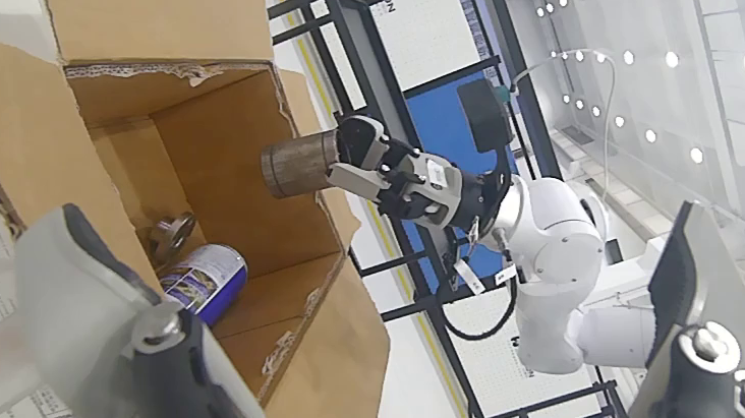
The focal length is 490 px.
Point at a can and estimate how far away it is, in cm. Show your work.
Location: (209, 277)
Opposite edges: (181, 258), (234, 296)
Apparent span = sqrt((234 - 181)^2 + (296 - 258)^2) = 65 px
True span: about 6.0 cm
Depth = focal length * true span / apparent span = 490 * 6.0 / 65 = 45.2 cm
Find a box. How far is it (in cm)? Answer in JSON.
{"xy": [150, 53], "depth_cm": 29.9}
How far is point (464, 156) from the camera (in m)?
3.38
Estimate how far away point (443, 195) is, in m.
0.45
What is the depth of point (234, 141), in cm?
54.1
